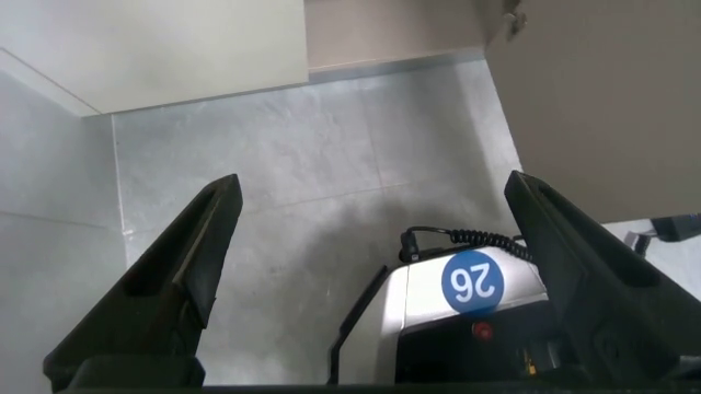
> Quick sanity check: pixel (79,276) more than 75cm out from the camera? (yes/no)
no
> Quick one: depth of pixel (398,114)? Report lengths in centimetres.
about 78.7cm
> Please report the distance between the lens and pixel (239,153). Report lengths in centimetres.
about 75.9cm
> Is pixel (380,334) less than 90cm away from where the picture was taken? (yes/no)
yes
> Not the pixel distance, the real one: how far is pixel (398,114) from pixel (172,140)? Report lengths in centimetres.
about 48.1cm
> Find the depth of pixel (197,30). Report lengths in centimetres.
about 44.9cm
